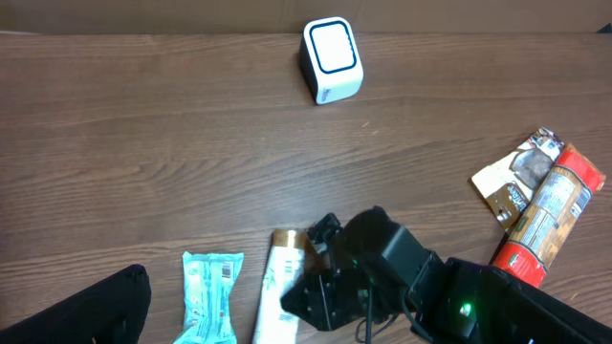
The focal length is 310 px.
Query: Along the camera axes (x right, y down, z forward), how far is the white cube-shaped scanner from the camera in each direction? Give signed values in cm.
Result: (3.9, -18.8, 52.9)
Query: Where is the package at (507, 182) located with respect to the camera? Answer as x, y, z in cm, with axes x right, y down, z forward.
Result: (37.4, 1.7, 57.7)
